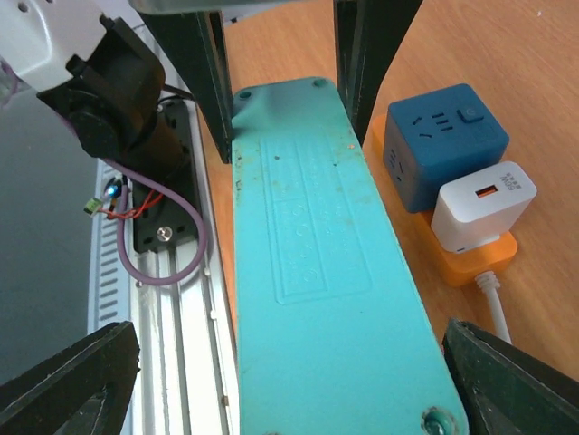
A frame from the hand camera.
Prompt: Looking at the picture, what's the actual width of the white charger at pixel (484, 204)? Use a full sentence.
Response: The estimated width of the white charger at pixel (484, 204) is 2.6 inches.

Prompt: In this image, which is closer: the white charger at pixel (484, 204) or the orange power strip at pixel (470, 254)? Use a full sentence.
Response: For the white charger at pixel (484, 204) versus the orange power strip at pixel (470, 254), closer to the camera is the white charger.

